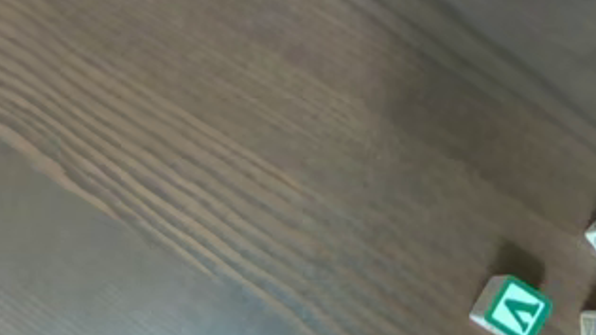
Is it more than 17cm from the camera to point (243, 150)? Yes
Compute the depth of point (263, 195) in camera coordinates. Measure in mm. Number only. 385
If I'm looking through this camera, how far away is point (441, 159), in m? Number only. 0.388
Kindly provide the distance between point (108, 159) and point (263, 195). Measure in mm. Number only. 101
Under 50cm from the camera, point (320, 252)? Yes
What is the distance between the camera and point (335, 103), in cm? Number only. 39.6
